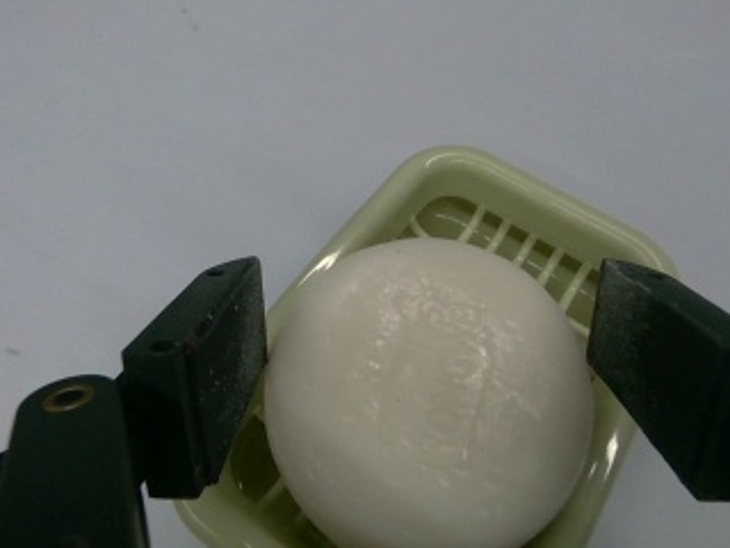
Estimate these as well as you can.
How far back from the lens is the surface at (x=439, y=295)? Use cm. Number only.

9.9

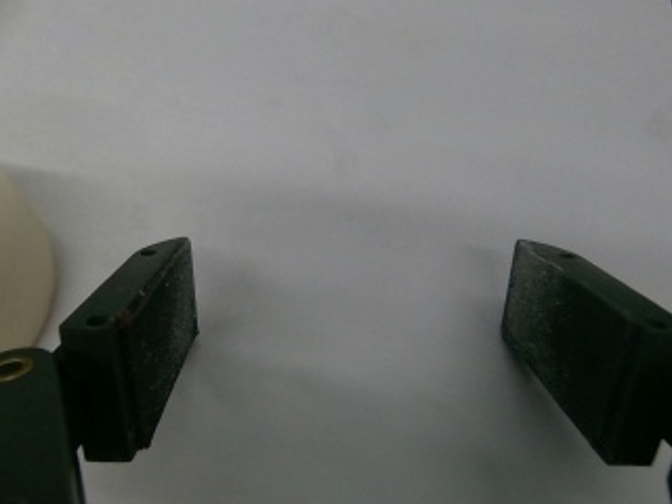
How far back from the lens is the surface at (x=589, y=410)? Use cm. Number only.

7.2

